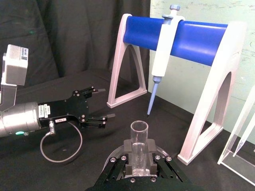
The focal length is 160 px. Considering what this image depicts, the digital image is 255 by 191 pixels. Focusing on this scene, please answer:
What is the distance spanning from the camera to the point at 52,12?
0.602 metres

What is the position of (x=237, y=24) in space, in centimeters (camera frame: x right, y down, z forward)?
(16.8, -10.9, 23.6)

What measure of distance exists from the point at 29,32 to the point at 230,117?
0.897 metres

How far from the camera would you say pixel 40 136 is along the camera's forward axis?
409 millimetres

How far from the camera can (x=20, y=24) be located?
1.793ft

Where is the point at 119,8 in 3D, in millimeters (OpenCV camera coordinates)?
(-34, -402, 716)

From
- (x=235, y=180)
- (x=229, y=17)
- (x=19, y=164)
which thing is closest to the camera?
(x=235, y=180)

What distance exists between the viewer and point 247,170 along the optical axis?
0.314m

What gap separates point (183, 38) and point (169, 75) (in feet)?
1.906

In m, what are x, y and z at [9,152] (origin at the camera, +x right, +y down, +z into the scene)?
(-0.279, 0.134, 0.368)

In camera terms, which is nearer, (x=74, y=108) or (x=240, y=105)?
(x=74, y=108)

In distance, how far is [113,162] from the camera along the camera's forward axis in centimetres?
13.2

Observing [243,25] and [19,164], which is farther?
[19,164]

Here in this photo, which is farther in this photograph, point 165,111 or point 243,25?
point 165,111

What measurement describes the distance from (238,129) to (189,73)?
51.8 cm

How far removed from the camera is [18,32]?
1.817ft

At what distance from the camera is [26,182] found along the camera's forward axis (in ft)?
1.008

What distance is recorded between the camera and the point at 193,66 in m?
0.746

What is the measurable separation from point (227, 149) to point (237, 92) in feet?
1.403

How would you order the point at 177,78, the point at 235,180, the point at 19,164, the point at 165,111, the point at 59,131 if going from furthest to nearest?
the point at 177,78 > the point at 165,111 > the point at 59,131 > the point at 19,164 > the point at 235,180

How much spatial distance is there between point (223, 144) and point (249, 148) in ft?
0.182

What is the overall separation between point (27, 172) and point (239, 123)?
42.5 cm

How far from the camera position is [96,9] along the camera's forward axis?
67.6 cm
